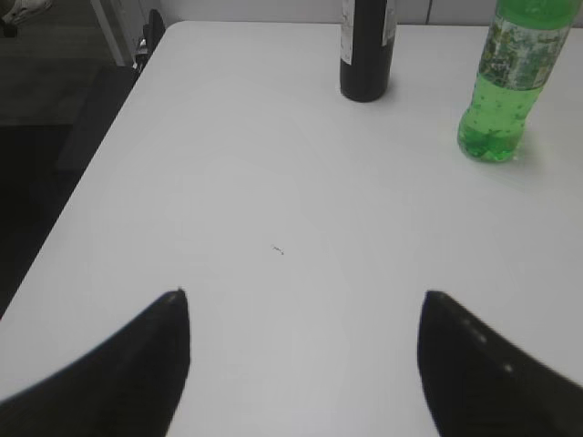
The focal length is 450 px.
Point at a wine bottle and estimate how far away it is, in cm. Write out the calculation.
Pixel: (369, 20)
Endpoints: (341, 50), (392, 50)
Apparent size = 392 - 341 = 51 px
True size ≈ 5.3 cm
Depth = focal length · true size / apparent size = 450 · 5.3 / 51 = 46.8 cm
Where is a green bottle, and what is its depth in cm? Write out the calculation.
Pixel: (529, 29)
Endpoints: (481, 59), (543, 86)
Apparent size = √((543 - 481)² + (86 - 59)²) = 68 px
True size ≈ 5.6 cm
Depth = focal length · true size / apparent size = 450 · 5.6 / 68 = 37.1 cm
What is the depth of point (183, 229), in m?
0.396
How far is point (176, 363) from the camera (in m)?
0.108
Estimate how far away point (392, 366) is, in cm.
31.9
